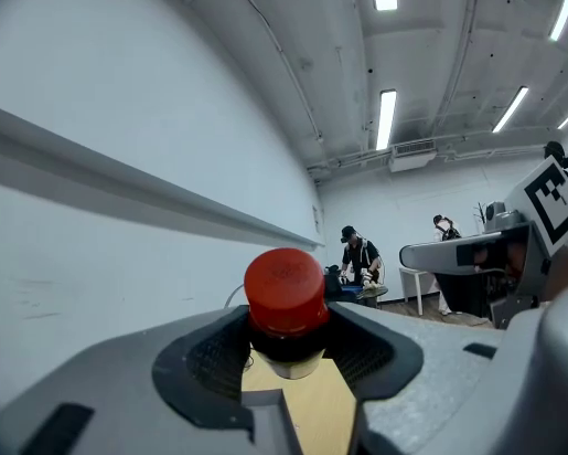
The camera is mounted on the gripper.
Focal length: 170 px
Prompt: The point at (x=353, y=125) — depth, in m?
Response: about 2.62 m

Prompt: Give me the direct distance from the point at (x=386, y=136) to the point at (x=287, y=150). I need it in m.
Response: about 1.61 m

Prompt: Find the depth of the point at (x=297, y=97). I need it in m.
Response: about 1.87 m

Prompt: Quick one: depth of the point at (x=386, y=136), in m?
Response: about 2.19 m

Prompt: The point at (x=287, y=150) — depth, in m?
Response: about 2.42 m

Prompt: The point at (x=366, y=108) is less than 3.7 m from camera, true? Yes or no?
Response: yes

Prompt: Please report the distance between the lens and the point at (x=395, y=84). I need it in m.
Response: about 1.81 m

